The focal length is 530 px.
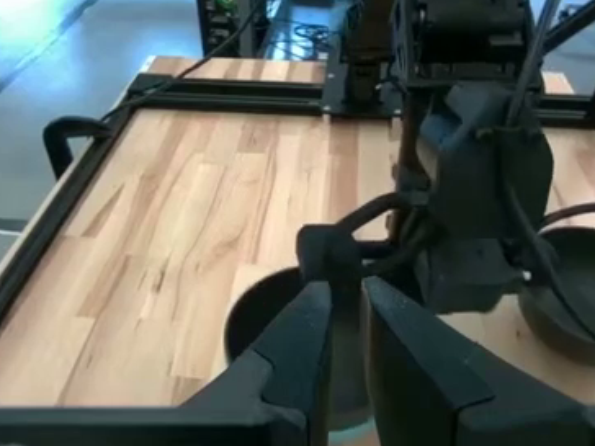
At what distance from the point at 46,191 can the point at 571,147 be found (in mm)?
1913

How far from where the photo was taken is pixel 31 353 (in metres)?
0.515

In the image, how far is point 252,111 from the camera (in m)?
0.852

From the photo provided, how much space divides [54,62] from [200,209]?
2737 mm

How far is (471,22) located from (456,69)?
1.09 inches

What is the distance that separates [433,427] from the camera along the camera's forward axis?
0.216 ft

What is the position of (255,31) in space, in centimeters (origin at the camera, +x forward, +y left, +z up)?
(223.9, 17.9, 81.7)

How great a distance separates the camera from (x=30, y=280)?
0.585 meters

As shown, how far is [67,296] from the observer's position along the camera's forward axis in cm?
57.0

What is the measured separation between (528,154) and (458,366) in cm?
22.7

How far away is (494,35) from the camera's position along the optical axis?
1.012ft

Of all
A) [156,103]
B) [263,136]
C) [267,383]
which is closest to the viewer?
[267,383]

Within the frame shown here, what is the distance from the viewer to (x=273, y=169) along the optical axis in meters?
0.741

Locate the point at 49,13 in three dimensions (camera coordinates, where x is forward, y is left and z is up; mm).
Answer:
(3487, 1661, 1403)

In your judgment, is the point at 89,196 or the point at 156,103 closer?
the point at 89,196

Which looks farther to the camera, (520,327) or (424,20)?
(520,327)

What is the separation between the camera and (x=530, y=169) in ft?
0.886

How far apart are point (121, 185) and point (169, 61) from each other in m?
0.374

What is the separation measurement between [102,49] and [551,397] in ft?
11.131

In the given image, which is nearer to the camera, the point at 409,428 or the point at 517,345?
the point at 409,428

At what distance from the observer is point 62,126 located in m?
0.749

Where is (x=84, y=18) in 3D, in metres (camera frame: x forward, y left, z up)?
(3.436, 1.407, 1.348)

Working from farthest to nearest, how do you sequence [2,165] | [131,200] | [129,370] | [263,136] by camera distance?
1. [2,165]
2. [263,136]
3. [131,200]
4. [129,370]
